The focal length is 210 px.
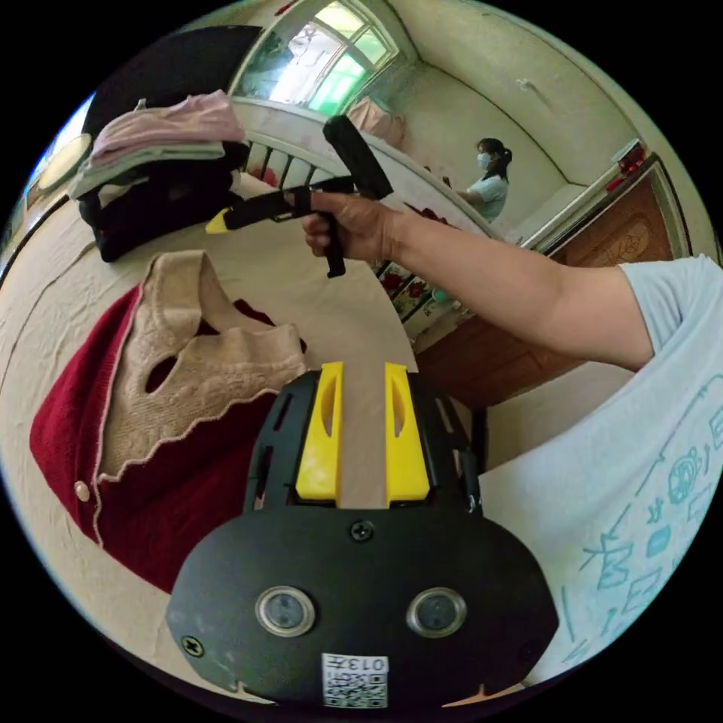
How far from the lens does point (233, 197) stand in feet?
1.253

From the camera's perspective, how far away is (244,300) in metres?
0.332
